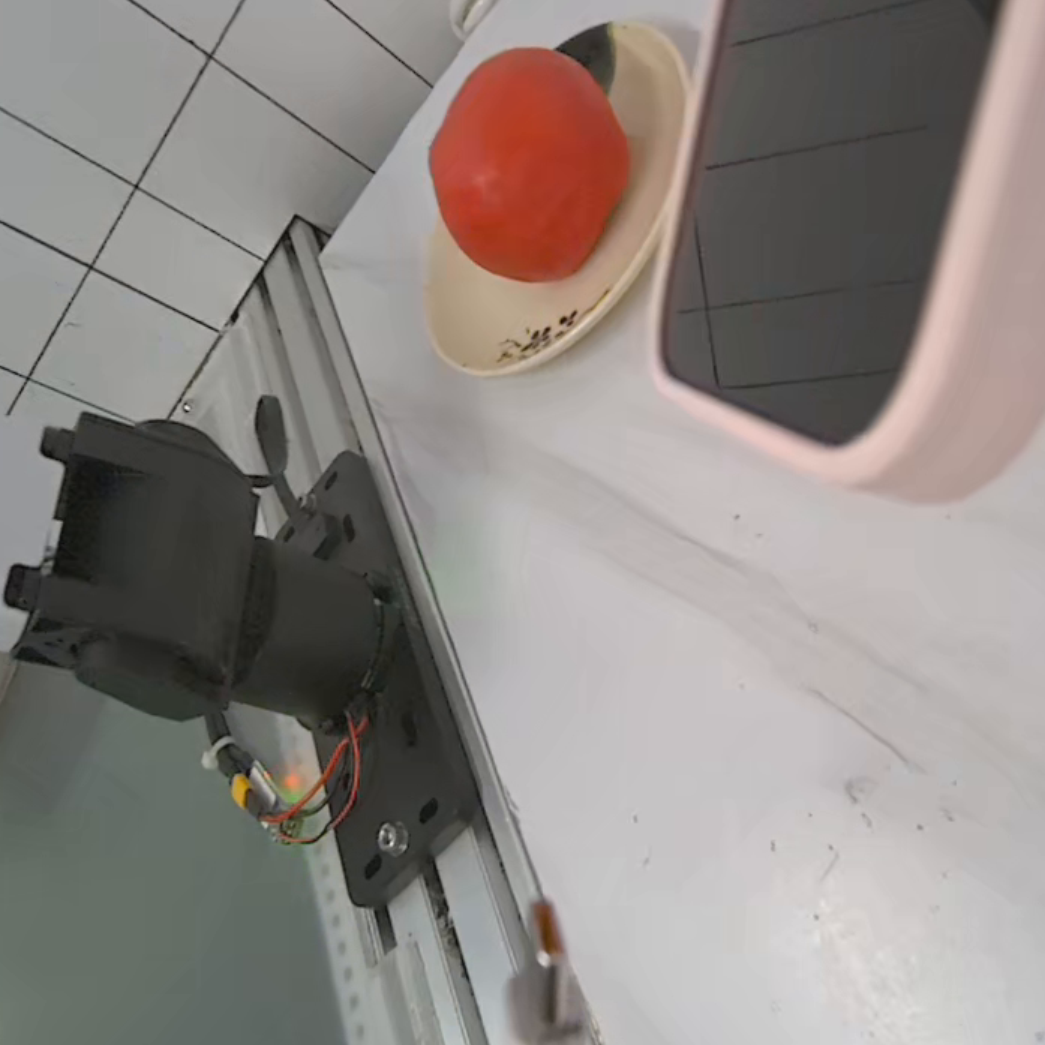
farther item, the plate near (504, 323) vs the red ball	plate
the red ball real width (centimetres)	7.3
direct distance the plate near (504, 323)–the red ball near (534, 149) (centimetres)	7.8
